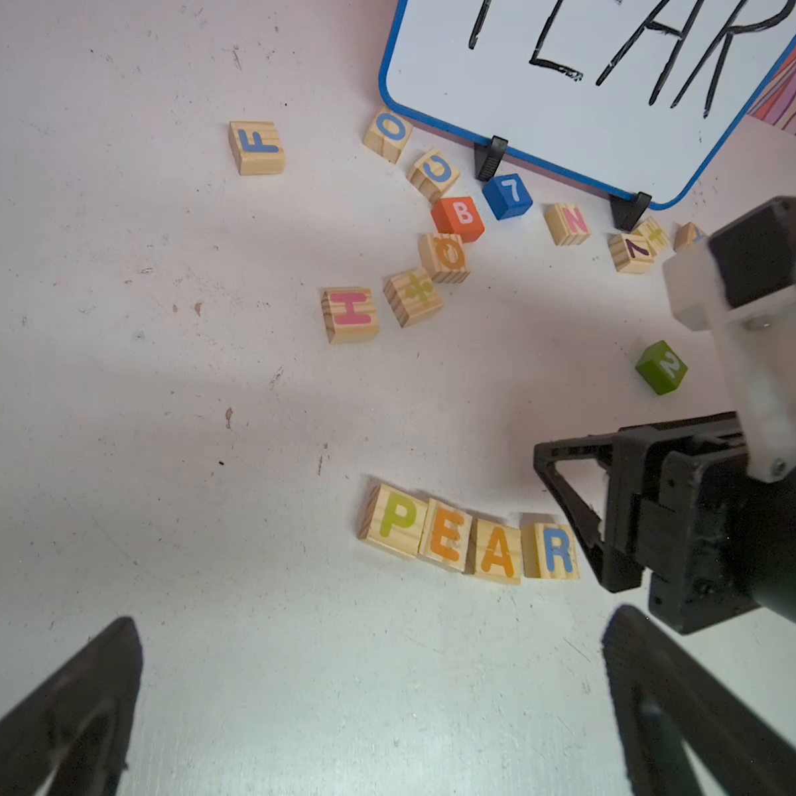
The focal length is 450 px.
To grasp the block at (253, 136), what opening width is needed? Answer in millimetres.
=> 31 millimeters
What's the z-distance of the blue cube at (505, 192) from the camera? Answer in millimetres.
=> 355 millimeters
Which is nearest the camera out of the green cube at (660, 366) and the block at (253, 136)?
=> the block
